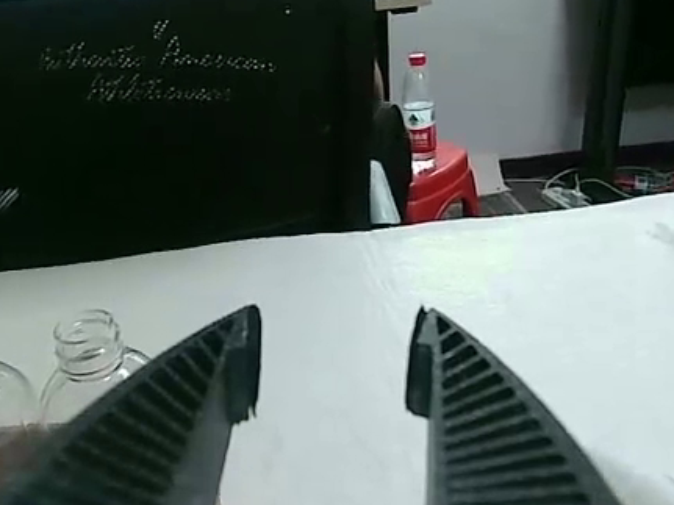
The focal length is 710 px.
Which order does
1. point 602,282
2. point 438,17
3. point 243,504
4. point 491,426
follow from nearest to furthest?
point 491,426 < point 243,504 < point 602,282 < point 438,17

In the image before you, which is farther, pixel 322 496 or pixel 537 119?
pixel 537 119

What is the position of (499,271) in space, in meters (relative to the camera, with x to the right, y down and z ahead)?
(0.105, 0.012, 0.472)

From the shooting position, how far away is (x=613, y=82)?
74.86 inches

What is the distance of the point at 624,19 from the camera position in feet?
6.036

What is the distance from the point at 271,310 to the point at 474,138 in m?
1.721

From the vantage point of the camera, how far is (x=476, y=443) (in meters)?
0.107

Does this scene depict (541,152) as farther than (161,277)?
Yes

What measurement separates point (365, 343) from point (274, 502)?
0.113m

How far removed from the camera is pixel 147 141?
0.582 meters

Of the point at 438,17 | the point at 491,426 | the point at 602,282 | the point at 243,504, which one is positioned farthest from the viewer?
the point at 438,17

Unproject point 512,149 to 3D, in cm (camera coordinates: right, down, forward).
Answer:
(50.8, -30.2, 209.8)

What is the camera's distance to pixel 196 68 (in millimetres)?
548

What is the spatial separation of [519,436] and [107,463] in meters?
0.059

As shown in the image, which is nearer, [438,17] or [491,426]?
[491,426]

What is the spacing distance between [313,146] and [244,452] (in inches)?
12.82

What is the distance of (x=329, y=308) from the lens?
44.1 centimetres

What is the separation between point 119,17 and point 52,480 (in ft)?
1.637

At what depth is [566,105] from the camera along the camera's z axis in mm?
2060

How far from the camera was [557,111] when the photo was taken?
206.4 centimetres

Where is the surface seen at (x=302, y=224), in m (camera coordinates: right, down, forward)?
(-0.032, -0.026, 0.650)

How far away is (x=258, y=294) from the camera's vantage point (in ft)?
1.511

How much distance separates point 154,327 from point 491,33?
5.585 feet
